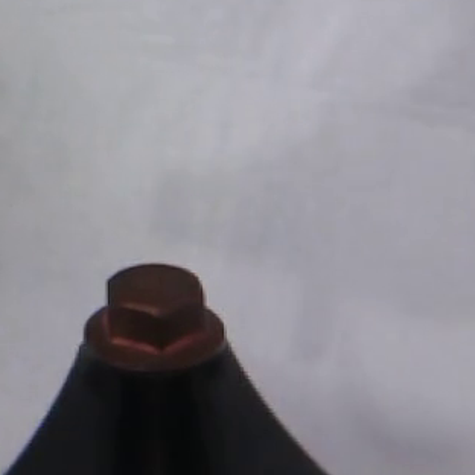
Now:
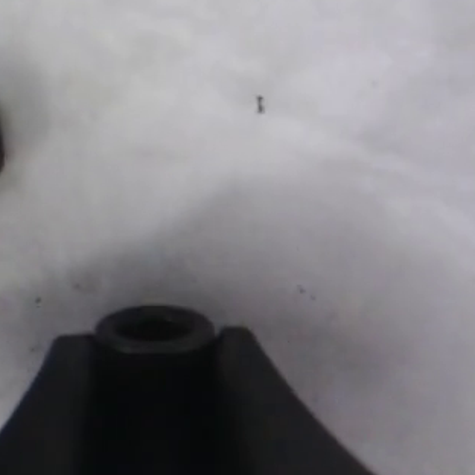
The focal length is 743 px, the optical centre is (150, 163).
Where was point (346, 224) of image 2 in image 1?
out of view
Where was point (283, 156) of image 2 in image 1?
out of view
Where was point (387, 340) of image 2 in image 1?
[33, 169]
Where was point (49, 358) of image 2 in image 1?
on the gripper
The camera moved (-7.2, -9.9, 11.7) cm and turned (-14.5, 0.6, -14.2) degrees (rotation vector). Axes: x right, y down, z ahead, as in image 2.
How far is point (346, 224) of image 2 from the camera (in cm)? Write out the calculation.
Same point in image 1: out of view, so can't triangulate
Depth by eye ≈ 11.9 cm
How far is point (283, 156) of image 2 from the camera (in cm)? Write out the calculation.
Same point in image 1: out of view, so can't triangulate
Depth by eye ≈ 11.6 cm
